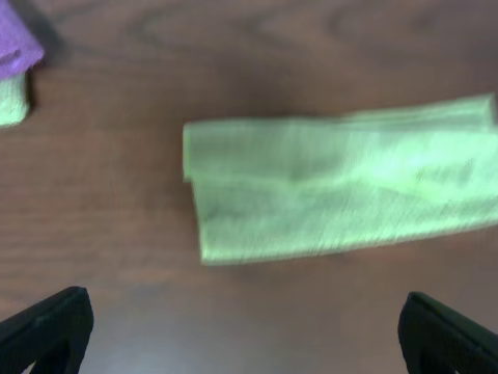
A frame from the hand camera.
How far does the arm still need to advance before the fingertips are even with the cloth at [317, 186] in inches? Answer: 7.9 inches
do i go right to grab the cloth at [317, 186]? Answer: yes
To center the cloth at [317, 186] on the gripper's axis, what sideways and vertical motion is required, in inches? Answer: right 2.6 inches, then down 2.4 inches
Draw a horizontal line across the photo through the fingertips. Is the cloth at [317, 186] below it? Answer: no
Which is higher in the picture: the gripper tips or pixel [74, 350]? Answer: the gripper tips
